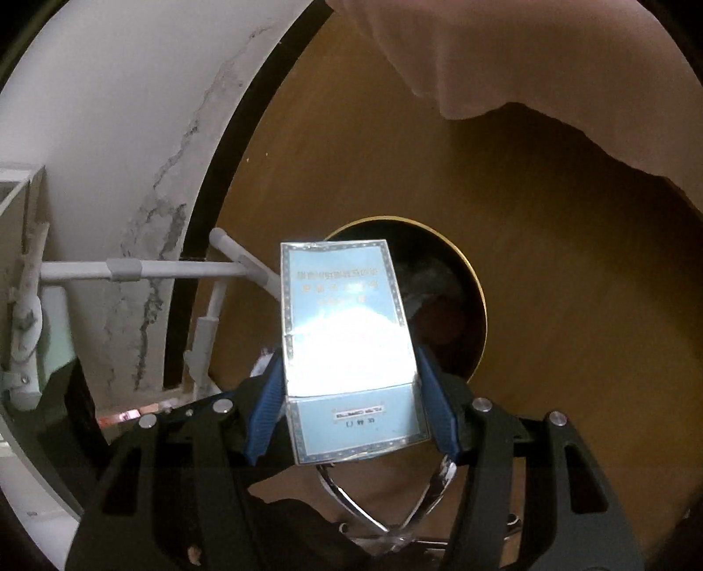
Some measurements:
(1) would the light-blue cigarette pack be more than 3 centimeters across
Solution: yes
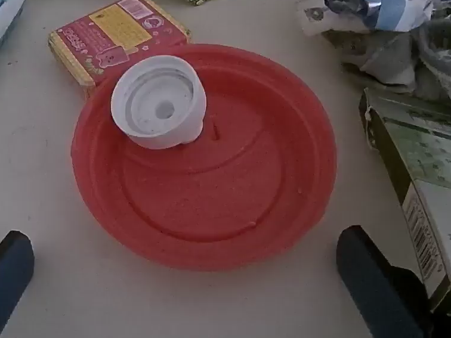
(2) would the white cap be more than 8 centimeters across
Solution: no
